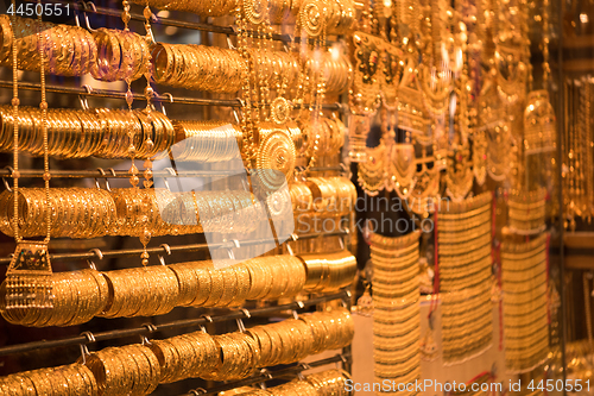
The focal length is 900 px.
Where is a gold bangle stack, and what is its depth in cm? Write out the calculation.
Position in the image: (465, 276)
Edge pixels: (465, 359), (466, 200)
Size in pixels = sqrt((466 - 465)**2 + (359 - 200)**2) = 159 px
Actual size ~ 20.5 cm
Depth = focal length * actual size / size in pixels = 900 * 20.5 / 159 = 116.0 cm
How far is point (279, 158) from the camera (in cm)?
93.5
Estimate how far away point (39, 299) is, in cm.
79.6
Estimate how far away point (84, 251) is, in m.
0.863
